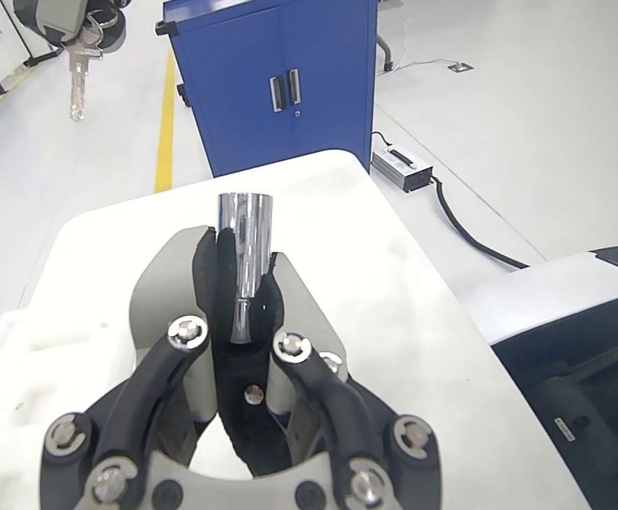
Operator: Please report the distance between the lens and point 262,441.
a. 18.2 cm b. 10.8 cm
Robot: b
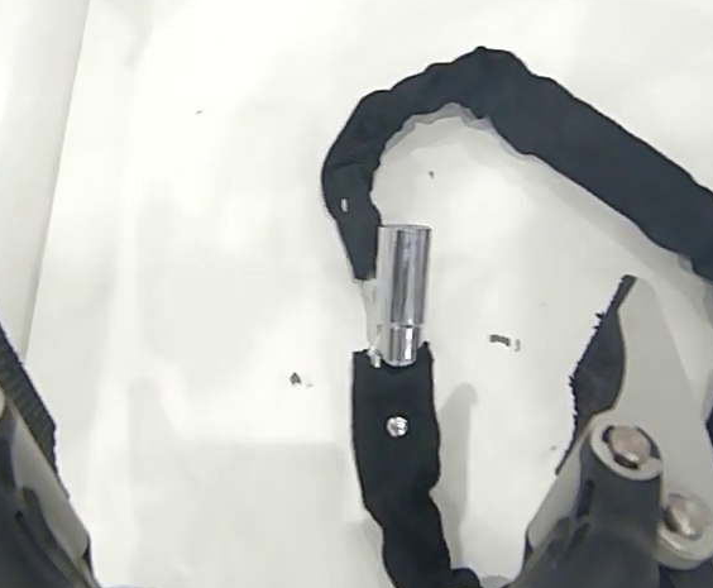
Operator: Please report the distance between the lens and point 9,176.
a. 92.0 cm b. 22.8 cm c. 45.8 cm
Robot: b
